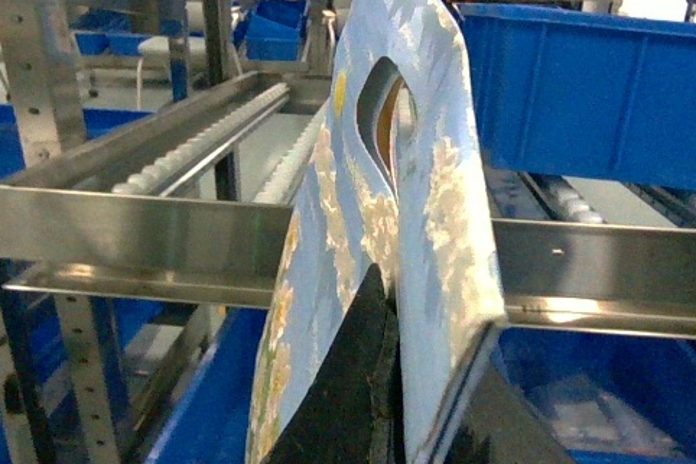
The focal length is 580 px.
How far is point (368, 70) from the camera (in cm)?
12.7
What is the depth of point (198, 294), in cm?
54.1
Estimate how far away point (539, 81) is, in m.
0.61
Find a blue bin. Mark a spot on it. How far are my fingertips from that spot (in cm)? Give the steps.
Where the fingertips would meet: pixel (395, 281), depth ≈ 10.1 cm
Blue bin: pixel (598, 96), depth ≈ 60.9 cm
Forward = object depth - fingertip depth = 60.9 - 10.1 = 50.8 cm
Right of the fingertips ≈ 25.8 cm
Down from the fingertips ≈ -7.9 cm
Straight-line distance = sqrt(forward^2 + right^2 + down^2) = sqrt(50.8^2 + 25.8^2 + (-7.9)^2) = 57.5 cm
